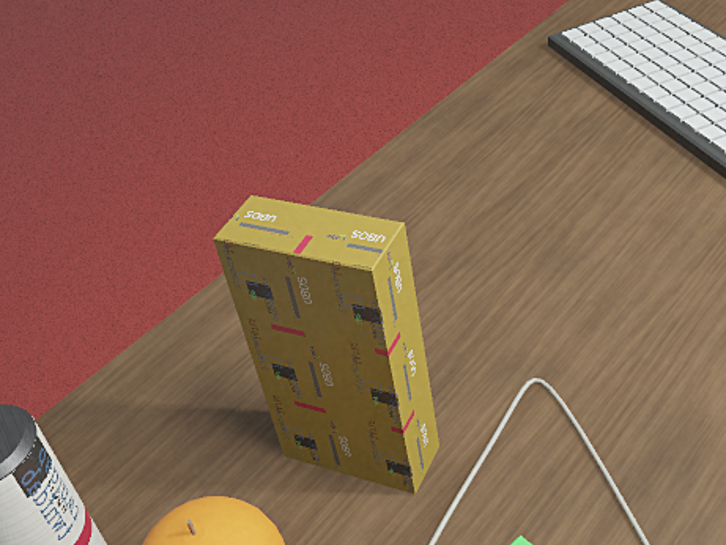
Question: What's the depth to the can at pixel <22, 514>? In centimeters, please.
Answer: 46.8

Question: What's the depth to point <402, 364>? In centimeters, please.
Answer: 50.8

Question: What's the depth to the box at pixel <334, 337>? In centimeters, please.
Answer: 49.8

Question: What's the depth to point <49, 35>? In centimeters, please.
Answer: 276.5

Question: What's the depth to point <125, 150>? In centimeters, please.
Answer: 223.9

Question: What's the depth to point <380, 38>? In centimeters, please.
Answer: 247.7

